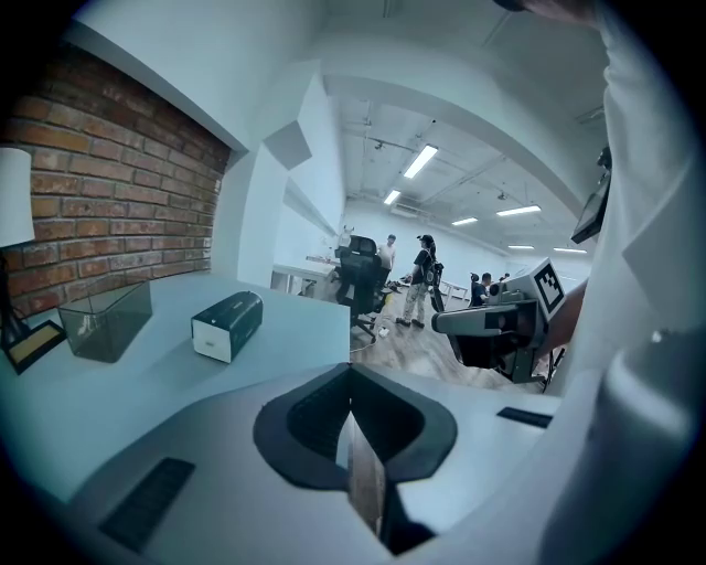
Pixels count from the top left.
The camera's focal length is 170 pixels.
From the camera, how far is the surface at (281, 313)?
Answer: approx. 50 cm
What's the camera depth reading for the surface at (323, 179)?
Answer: approx. 216 cm
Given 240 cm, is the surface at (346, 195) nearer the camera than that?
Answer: no
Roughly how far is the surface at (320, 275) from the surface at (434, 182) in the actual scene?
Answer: approx. 413 cm
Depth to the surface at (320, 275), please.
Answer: approx. 138 cm
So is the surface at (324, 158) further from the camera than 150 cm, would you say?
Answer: yes
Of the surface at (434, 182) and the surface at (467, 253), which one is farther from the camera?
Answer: the surface at (467, 253)
